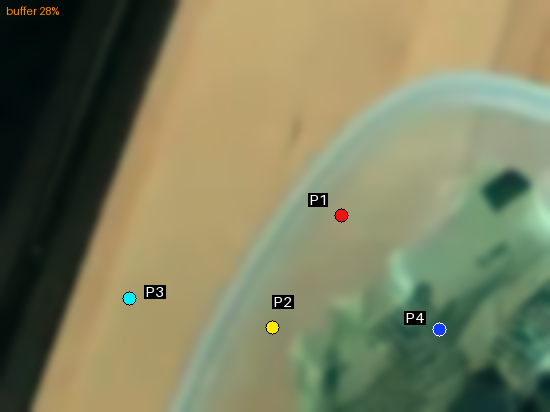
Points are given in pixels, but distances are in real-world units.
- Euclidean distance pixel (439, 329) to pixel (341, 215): 6 cm
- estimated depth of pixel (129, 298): 17 cm
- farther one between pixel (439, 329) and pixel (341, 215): Pixel (341, 215)
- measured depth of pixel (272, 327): 16 cm
